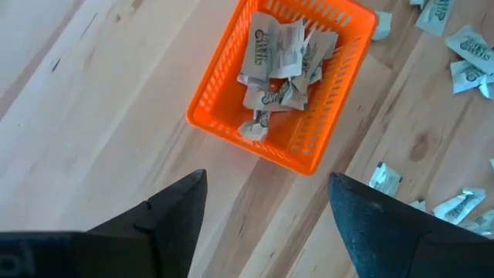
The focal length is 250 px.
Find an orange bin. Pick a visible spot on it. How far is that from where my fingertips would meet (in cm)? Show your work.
Where the fingertips would meet: at (271, 185), depth ≈ 11.0 cm
Orange bin: at (292, 147), depth ≈ 25.5 cm
Ahead = object depth - fingertip depth = 25.5 - 11.0 = 14.5 cm
Right of the fingertips ≈ 3.4 cm
Down from the fingertips ≈ -1.4 cm
Straight-line distance = sqrt(ahead^2 + right^2 + down^2) = sqrt(14.5^2 + 3.4^2 + (-1.4)^2) = 15.0 cm
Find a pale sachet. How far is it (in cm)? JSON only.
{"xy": [434, 15], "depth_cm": 28.3}
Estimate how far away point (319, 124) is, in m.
0.222
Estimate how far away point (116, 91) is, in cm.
23.7
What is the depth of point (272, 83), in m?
0.251
